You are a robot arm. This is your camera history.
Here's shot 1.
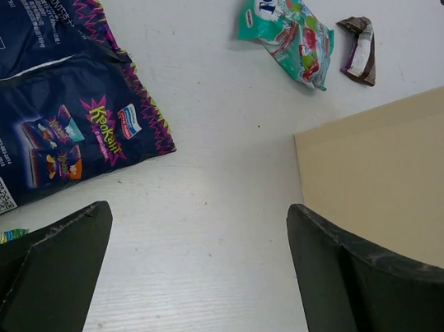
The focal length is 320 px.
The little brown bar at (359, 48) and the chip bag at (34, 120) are 446 millimetres apart.
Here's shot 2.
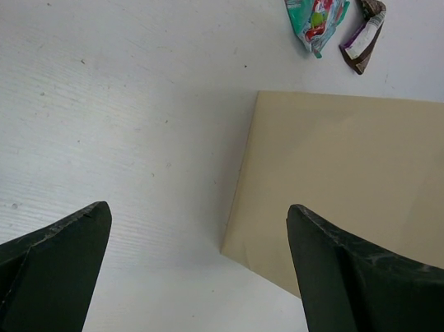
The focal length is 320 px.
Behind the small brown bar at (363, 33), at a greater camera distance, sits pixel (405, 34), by 127 millimetres.
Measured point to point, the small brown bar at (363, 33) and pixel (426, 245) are 362 millimetres apart.
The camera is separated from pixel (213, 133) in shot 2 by 367 millimetres.
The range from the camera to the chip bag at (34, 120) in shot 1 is 240 millimetres.
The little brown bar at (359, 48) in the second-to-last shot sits 487 millimetres from the camera.
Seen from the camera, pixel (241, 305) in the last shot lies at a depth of 437 millimetres.
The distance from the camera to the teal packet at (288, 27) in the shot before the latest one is 402 millimetres.
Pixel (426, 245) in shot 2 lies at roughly 218 millimetres from the camera.
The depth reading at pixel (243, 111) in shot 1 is 397 millimetres.
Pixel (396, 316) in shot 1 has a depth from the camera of 63 millimetres.
